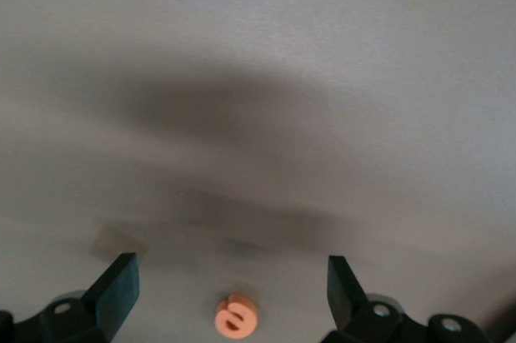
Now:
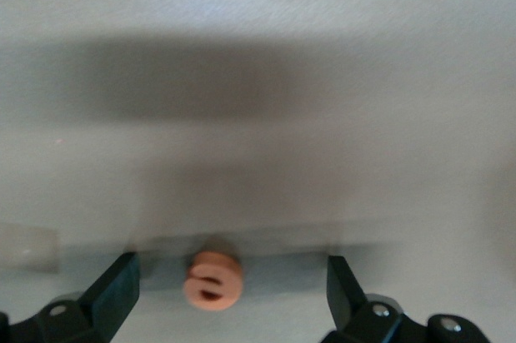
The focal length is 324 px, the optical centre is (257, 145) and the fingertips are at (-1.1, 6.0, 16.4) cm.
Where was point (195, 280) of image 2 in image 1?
[226, 312]
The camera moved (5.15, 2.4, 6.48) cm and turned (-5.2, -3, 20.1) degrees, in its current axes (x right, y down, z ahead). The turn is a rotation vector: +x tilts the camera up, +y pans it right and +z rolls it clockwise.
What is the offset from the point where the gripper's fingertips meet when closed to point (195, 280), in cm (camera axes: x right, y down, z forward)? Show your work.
Match in image 1: (226, 312)
Lens distortion: small
Corrected for the turn = (226, 312) rotated by (5.2, 3, -20.1) degrees = (295, 275)
Shift in x = 295 − 195 = 100 px
Pixels from centre = 295 − 257 = 38 px
Depth = (focal length × move right − pixels from centre × move ahead) / shift = (324 × 5.15 − 38 × 6.48) / 100 = (1668.6 − 246.24) / 100 = 1422.36 / 100 = 14.2 cm
Right of the camera = (x − centre x) × depth / focal length = (195 − 257) × 14.2 / 324 = -2.7 cm
Down from the camera = (y − centre y) × depth / focal length = (280 − 145) × 14.2 / 324 = 5.9 cm
Offset = (right, down, depth) − fingertips = (-2.7, 5.9, 14.2) − (-1.1, 6.0, 16.4) = (-1.6, -0.1, -2.2) cm
Is that point where the fingertips would close? yes
